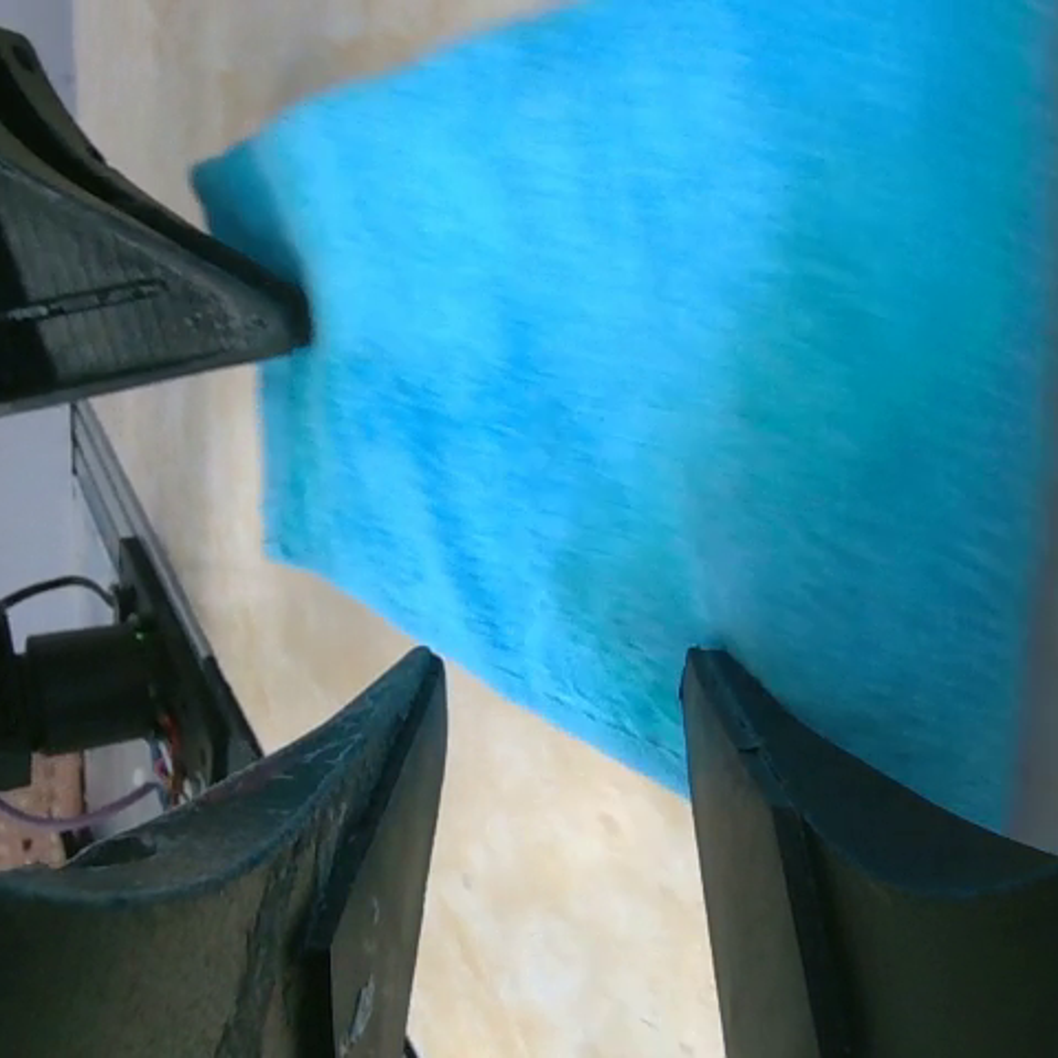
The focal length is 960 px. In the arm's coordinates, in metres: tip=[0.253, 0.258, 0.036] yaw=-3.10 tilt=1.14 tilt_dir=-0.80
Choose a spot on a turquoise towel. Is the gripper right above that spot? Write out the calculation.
Turquoise towel: pixel (662, 232)
Where the gripper would land: (644, 653)
Error right in the image ≈ 0.008 m
Error up in the image ≈ 0.066 m
Image right, in the arm's axes = (cos(yaw), sin(yaw)) = (cos(-3.10), sin(-3.10)) = (-0.999, -0.042)
Image up, in the arm's axes = (-sin(yaw), cos(yaw)) = (0.042, -0.999)
Move = error right · image right + error up · image up = 0.008 · (-0.999, -0.042) + 0.066 · (0.042, -0.999) = (-0.005, -0.066) m
New position = tip + move = (0.253, 0.258) + (-0.005, -0.066) = (0.248, 0.192) m
Length of the move = √((-0.005)² + (-0.066)²) = 0.066 m
Lined up (within 0.02 m)? 0.066 ≥ 0.02, so no
